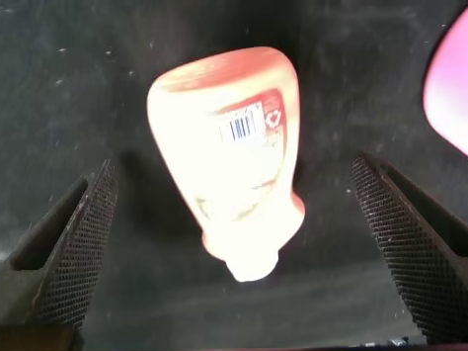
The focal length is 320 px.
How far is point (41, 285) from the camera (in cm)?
7.0
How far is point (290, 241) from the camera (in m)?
0.193
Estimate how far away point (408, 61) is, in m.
0.133
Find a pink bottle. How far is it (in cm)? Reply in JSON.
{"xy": [224, 102], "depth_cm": 10.2}
